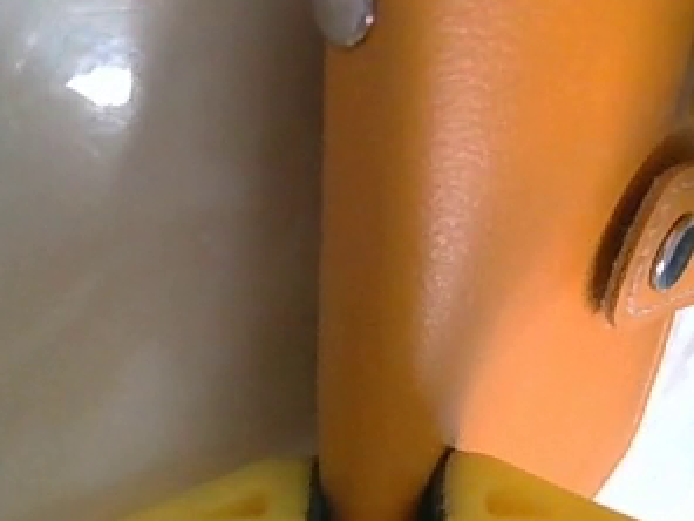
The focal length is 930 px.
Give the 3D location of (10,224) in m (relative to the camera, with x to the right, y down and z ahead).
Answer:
(-0.024, -0.003, 0.068)

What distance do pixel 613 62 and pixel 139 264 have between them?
1.82 inches

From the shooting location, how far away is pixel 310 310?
97 mm

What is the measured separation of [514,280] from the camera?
87 millimetres

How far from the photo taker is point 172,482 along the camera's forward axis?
94 millimetres

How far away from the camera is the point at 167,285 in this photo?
0.267ft

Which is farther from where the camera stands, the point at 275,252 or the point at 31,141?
the point at 275,252

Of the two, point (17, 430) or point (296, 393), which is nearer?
point (17, 430)

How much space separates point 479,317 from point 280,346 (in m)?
0.023

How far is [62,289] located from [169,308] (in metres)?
0.012

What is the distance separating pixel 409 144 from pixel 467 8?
1.1cm

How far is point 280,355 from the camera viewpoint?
9.7 centimetres

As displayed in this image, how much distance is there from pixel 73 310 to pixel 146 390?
0.013 meters

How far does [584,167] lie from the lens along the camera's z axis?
89 mm

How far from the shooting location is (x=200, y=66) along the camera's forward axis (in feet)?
0.239

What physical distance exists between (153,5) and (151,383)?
0.116 ft

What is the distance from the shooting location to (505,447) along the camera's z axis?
0.104m

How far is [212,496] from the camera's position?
8.3 cm

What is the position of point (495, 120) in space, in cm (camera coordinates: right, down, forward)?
(1.2, -1.1, 7.2)

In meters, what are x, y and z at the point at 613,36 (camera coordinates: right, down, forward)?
(0.024, -0.020, 0.082)
